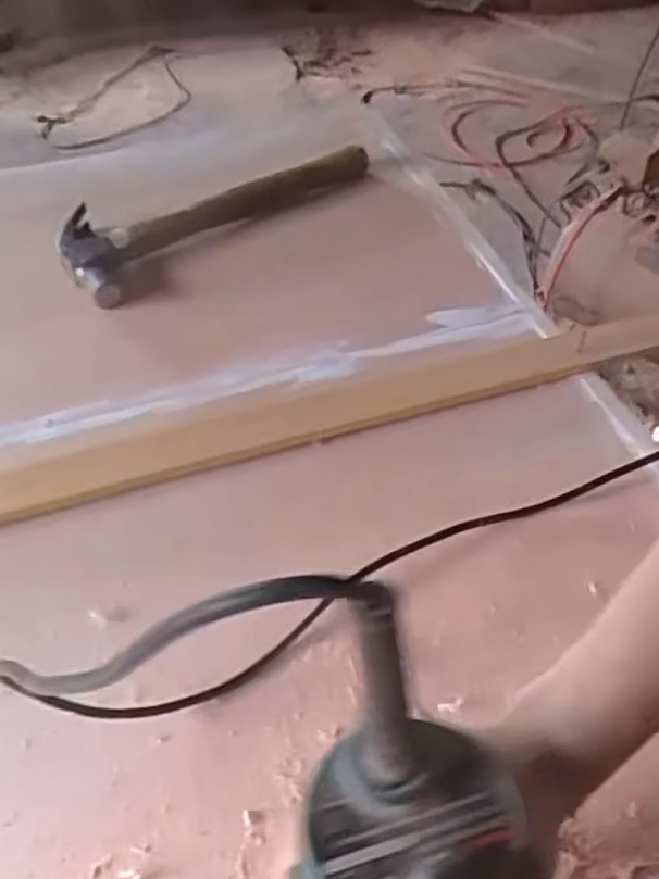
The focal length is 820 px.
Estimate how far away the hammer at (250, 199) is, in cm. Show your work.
Opposite edges: (83, 290), (362, 146)
Physical size across the view: about 32.0 cm
Size in the image = sqrt((362 - 83)^2 + (290 - 146)^2) = 314 px
Depth = focal length * physical size / size in the image = 820 * 32.0 / 314 = 83.6 cm
